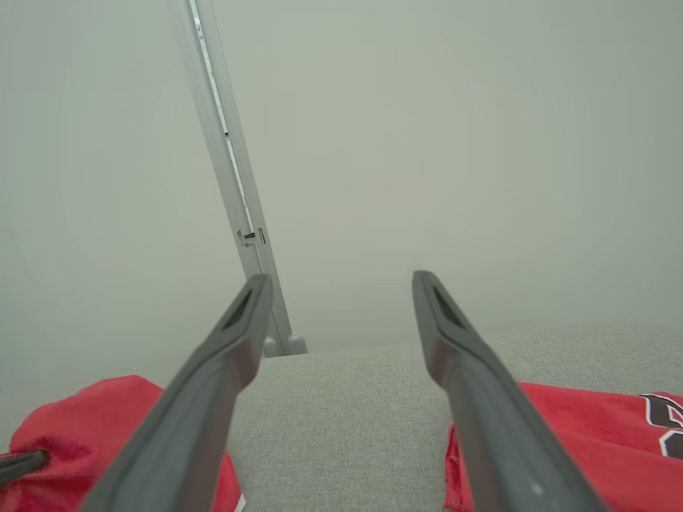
The point at (497, 302) vs the point at (336, 45): how much deeper into the scene is the first? Don't use digits.
Twelve centimetres
What is the Euclidean distance between the point at (497, 302) and the point at (243, 348)? Don't use digits.
Seventy-six centimetres
Judging from the image, how far is the point at (570, 408) from the point at (336, 45)? Don't use digits.
Sixty-four centimetres
How far into the scene is the point at (219, 69), counting from the camera? Don't use digits.
Sixty-six centimetres
Judge whether the point at (436, 440) lies more than 20 centimetres away from the camera. Answer yes or no.
Yes
Tell me the distance between the camera and the point at (474, 25). Don't use digits.
Sixty centimetres
